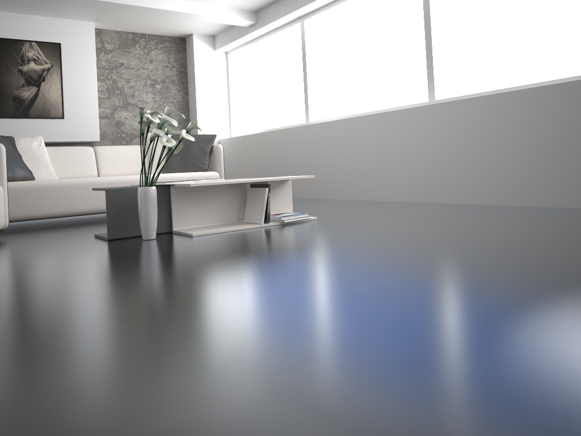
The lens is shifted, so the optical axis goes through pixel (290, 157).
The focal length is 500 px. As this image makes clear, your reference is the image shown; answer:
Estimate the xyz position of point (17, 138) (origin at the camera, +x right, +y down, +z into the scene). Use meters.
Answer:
(-2.53, -0.18, 4.63)

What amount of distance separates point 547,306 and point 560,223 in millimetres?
1662

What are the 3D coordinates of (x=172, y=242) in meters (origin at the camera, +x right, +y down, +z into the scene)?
(-0.66, 0.47, 2.80)

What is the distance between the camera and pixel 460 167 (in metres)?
4.18

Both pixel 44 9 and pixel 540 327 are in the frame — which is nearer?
pixel 540 327

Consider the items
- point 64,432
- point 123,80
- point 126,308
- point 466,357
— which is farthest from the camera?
point 123,80

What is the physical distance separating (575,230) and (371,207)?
197cm

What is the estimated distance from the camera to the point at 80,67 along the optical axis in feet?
22.0

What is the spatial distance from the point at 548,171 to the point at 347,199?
221 cm

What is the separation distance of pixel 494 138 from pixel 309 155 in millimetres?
2423

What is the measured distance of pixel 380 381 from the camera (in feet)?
2.89

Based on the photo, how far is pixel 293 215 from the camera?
3442mm

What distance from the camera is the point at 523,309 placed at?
49.1 inches

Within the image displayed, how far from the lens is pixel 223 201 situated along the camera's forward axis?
3.43 m

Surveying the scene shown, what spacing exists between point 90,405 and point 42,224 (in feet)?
12.9

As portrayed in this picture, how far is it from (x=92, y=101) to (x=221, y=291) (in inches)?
231

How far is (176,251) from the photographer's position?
8.09 feet

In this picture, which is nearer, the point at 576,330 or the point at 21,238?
the point at 576,330

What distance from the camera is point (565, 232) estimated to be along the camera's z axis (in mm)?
2410

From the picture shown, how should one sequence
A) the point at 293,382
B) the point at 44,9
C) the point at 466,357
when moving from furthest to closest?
the point at 44,9
the point at 466,357
the point at 293,382

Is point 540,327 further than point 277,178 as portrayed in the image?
No

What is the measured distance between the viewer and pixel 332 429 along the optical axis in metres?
0.73

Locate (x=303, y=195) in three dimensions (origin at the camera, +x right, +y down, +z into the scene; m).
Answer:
(0.15, 0.45, 6.04)
